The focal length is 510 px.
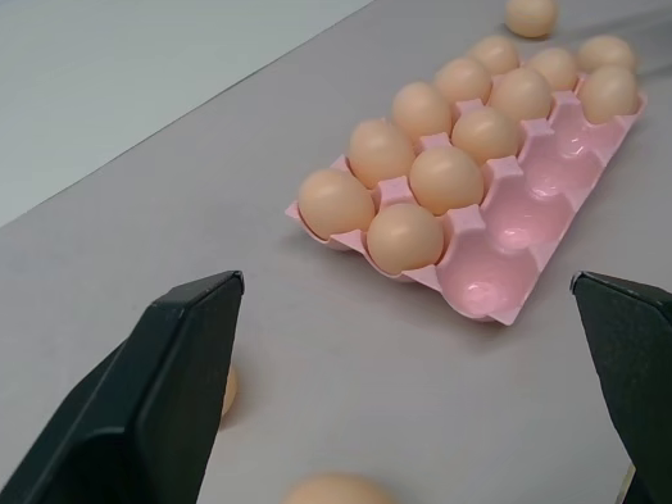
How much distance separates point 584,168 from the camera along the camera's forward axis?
291mm

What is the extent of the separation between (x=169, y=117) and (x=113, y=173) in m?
0.072

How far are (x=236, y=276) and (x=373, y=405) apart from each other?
0.482 ft

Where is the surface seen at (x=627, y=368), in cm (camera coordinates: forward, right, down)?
(8.2, 4.9, 2.0)

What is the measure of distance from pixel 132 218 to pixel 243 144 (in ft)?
0.317

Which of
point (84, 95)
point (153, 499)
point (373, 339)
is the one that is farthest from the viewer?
point (84, 95)

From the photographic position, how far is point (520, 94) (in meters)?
0.309

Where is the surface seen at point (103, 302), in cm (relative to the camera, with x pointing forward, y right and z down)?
(28.5, -12.9, 2.8)

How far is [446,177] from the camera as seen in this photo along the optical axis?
26.4 centimetres

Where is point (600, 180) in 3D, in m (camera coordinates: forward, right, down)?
(0.318, 0.171, -0.047)

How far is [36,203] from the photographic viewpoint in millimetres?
353

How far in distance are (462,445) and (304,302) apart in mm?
109

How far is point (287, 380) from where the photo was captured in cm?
24.1

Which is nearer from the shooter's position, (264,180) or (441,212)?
(441,212)

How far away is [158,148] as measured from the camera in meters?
0.384

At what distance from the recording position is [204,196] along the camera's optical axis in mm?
340

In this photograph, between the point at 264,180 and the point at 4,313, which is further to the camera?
the point at 264,180

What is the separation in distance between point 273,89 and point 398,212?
0.739ft

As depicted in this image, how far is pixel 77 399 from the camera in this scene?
0.212 ft

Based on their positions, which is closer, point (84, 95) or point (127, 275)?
point (127, 275)

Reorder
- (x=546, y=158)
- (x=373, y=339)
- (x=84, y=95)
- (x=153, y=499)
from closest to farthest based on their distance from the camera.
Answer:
(x=153, y=499)
(x=373, y=339)
(x=546, y=158)
(x=84, y=95)

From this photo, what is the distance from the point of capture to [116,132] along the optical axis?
404 mm

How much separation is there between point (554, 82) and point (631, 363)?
0.300 metres
